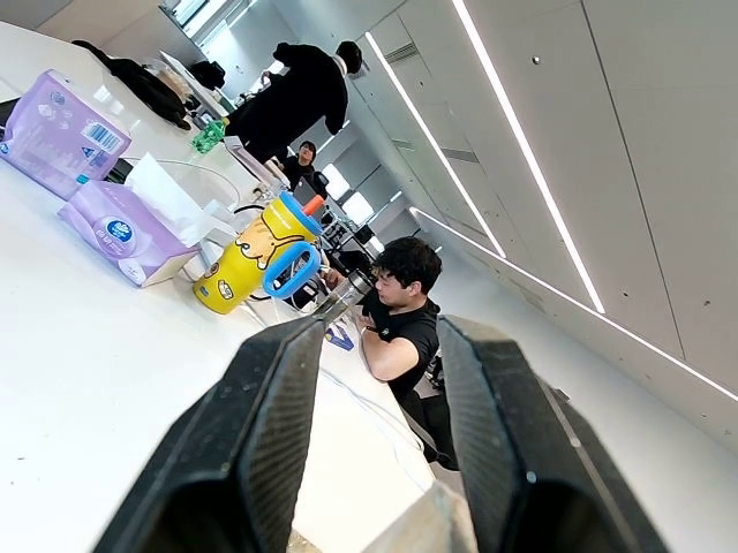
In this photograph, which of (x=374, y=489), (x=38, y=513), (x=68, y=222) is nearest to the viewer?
(x=38, y=513)

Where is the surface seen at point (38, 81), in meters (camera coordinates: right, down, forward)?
(-0.355, -0.233, 0.359)

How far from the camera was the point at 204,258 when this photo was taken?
2.035 ft

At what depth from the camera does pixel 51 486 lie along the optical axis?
0.209 meters

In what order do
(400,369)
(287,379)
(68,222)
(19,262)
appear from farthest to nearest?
(400,369) > (68,222) > (19,262) > (287,379)

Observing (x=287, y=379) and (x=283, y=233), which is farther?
(x=283, y=233)

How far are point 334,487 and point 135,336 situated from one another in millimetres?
294

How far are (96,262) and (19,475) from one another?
0.882ft

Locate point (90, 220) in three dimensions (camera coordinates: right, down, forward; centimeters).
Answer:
(-32.6, -9.3, 39.9)

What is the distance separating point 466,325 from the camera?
8.1 cm

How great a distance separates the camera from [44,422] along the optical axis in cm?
23.3

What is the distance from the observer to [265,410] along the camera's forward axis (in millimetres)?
60

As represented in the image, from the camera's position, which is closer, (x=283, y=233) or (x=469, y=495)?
(x=469, y=495)

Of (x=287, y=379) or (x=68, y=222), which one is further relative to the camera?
(x=68, y=222)

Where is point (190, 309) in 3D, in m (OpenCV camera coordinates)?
(-0.256, 0.010, 0.483)

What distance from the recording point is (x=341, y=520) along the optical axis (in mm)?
412

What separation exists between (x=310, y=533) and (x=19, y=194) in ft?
1.554

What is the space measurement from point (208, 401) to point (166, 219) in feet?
1.555

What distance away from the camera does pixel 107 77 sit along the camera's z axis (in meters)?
0.959

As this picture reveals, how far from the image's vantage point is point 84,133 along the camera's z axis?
39.5 cm

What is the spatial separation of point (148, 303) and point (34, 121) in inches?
8.91

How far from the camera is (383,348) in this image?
39.57 inches

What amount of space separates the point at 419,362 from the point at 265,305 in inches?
20.32
